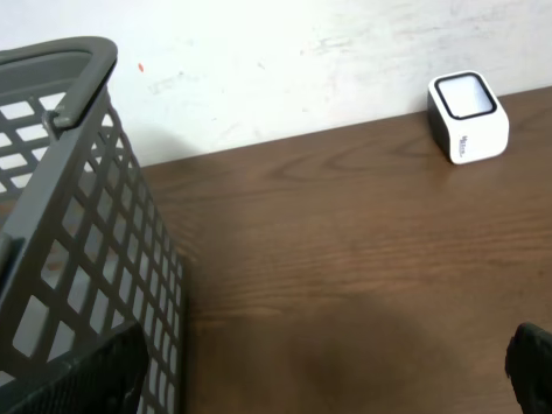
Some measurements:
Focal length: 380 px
What's the actual width across the small white box scanner at (467, 116)? Report lengths in millimetres. Tell me briefly.
The width of the small white box scanner at (467, 116) is 104 mm.
